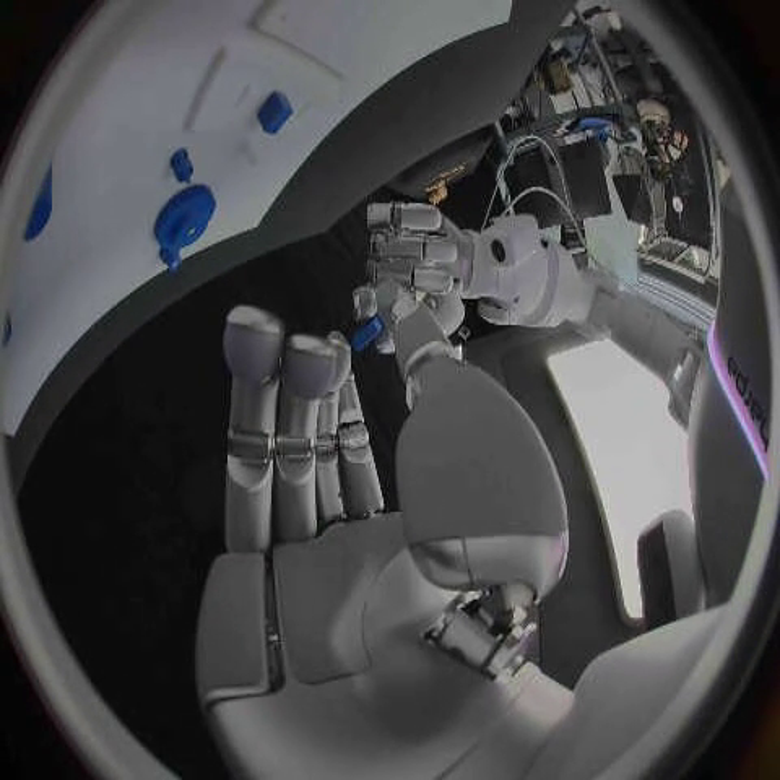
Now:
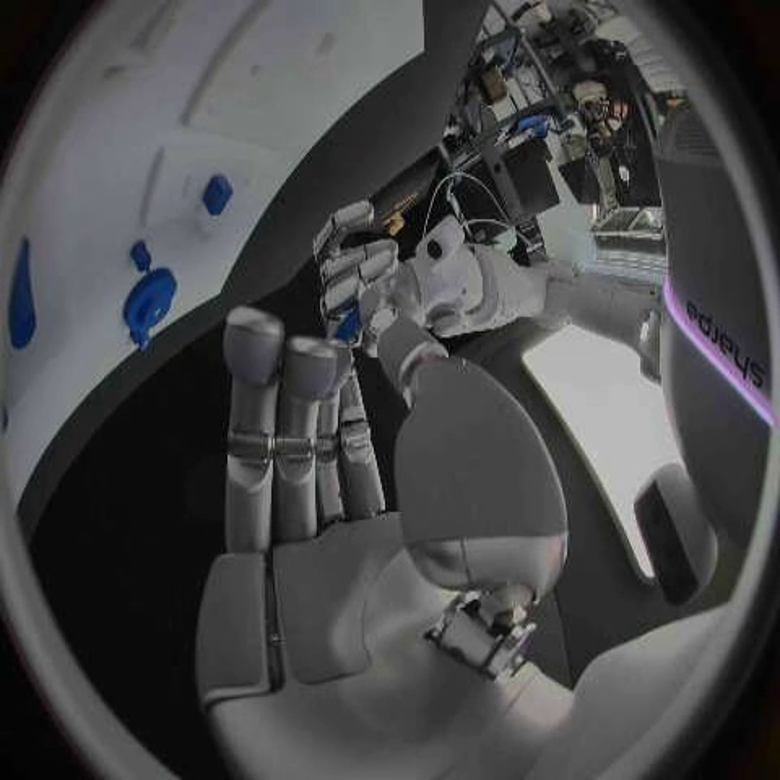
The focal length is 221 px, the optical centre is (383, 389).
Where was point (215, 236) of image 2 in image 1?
[263, 161]
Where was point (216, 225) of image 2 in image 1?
[268, 146]
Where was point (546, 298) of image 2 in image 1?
[592, 307]
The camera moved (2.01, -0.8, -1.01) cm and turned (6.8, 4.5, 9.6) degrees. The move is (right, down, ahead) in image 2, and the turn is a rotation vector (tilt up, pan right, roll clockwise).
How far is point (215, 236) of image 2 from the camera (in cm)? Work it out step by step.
Match in image 1: (263, 161)
Lens distortion: too large to triangulate
Depth by eye: about 17.4 cm
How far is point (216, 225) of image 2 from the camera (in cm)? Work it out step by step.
Match in image 1: (268, 146)
Lens distortion: too large to triangulate
Depth by eye: about 16.2 cm
